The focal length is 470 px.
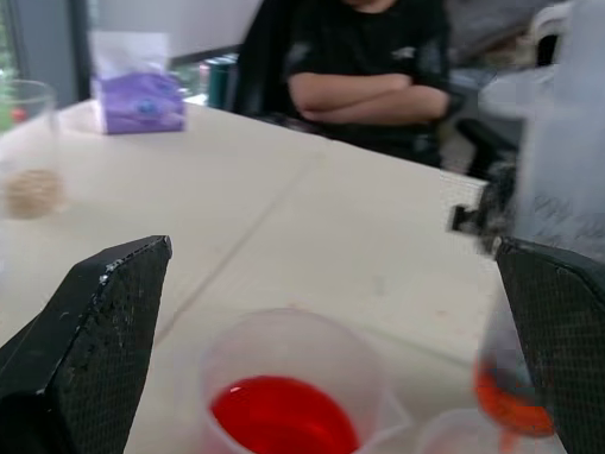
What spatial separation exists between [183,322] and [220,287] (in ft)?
0.182

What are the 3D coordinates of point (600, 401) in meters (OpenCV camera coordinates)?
(0.044, 0.026, 0.070)

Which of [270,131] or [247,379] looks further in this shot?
[270,131]

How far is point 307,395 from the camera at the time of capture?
0.268 m

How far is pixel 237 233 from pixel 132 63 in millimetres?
309

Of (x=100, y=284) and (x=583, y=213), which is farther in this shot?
(x=583, y=213)

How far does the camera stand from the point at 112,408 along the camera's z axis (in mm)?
71

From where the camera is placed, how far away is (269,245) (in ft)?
1.611

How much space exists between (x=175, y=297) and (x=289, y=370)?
0.546ft

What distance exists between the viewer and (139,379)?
3.26 inches

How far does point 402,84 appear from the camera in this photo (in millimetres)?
1138

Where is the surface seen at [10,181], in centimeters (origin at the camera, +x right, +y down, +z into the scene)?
(-27.5, -4.3, 42.8)

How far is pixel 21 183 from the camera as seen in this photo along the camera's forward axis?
442mm

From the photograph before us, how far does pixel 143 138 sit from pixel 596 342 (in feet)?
2.202

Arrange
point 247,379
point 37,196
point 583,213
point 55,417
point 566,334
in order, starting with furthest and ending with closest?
point 37,196 → point 247,379 → point 583,213 → point 566,334 → point 55,417

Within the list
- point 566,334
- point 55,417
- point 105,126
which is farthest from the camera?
point 105,126

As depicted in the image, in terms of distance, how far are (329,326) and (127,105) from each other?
50.3 cm

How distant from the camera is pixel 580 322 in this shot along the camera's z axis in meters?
0.075

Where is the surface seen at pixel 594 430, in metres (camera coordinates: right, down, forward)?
(0.044, 0.031, 0.072)

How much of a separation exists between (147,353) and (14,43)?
96.8 cm

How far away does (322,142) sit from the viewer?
0.761 meters

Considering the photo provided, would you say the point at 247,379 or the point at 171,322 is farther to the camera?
the point at 171,322

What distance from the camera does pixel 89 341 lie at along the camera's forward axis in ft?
0.211
